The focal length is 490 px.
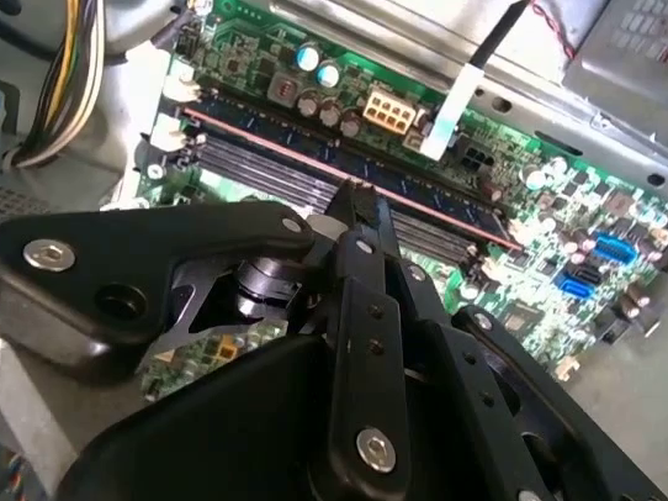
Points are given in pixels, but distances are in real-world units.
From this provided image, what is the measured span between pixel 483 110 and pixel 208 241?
0.496 ft

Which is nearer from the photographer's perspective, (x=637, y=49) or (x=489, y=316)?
(x=489, y=316)

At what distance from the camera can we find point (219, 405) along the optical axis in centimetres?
6.8

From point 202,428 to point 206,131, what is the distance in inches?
6.02

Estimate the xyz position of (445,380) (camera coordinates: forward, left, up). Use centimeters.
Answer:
(8.6, -2.0, -2.3)

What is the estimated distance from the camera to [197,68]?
18.7cm

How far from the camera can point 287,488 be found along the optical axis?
61 mm

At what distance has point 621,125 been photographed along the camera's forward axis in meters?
0.16

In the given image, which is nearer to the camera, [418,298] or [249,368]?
[249,368]

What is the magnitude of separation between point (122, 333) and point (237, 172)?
14.8cm

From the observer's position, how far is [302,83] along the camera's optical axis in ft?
0.61

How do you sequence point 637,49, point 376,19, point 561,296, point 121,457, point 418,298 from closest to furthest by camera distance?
point 121,457
point 418,298
point 637,49
point 376,19
point 561,296

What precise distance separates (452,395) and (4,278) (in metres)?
0.07

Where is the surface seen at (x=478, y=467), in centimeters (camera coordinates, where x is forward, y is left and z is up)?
(6.9, -2.1, -3.1)

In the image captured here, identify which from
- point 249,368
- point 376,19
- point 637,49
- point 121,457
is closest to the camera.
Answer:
point 121,457

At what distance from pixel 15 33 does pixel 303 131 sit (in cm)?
12.1

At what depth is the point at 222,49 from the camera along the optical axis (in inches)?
7.25

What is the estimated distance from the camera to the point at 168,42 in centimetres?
18.2

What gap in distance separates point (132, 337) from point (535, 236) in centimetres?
20.0

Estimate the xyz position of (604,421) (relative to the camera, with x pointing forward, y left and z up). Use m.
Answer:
(0.239, -0.134, -0.084)

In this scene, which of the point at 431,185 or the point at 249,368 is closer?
the point at 249,368

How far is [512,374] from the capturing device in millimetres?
104

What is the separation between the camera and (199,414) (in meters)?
0.07
